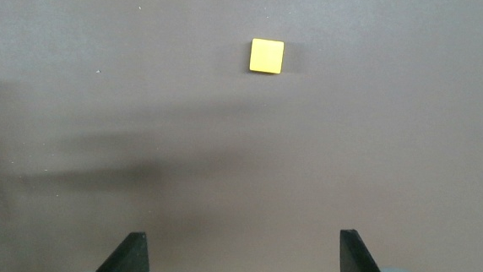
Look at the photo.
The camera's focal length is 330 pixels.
Find the true width of the small yellow cube.
about 5.1 centimeters
How far back from the lens is the small yellow cube?
about 53.3 centimeters
